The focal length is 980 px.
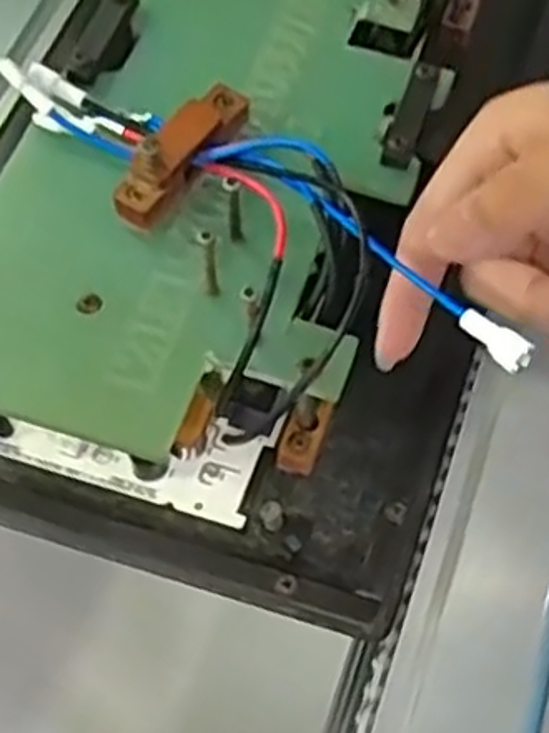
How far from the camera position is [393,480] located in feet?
1.09

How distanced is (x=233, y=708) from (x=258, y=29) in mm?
257

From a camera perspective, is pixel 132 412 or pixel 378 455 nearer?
pixel 132 412

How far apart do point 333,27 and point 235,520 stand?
0.19 m

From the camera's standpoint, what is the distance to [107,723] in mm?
379

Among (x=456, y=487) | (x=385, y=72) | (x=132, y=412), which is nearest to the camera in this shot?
(x=132, y=412)

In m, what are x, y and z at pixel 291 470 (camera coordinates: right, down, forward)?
(0.006, 0.035, 0.329)

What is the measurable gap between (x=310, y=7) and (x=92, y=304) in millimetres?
149

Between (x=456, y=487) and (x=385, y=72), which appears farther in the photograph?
(x=385, y=72)

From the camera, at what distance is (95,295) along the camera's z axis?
0.32 meters

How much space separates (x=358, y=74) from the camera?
368mm

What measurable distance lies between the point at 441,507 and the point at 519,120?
12.5 cm

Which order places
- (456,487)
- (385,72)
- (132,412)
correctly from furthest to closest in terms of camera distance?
(385,72), (456,487), (132,412)

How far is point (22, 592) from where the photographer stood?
40.4cm

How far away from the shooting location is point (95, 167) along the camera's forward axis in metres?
0.34

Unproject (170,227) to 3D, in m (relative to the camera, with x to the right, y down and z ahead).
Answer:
(-0.034, -0.045, 0.334)

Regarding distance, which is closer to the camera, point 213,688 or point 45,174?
point 45,174

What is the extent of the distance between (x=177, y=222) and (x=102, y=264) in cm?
2.9

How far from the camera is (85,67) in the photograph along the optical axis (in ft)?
1.19

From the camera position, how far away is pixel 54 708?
384mm

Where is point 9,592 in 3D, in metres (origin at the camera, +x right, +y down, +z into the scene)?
(-0.111, 0.094, 0.405)

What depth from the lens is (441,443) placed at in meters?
0.34

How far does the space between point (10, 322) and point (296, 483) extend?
0.10 metres
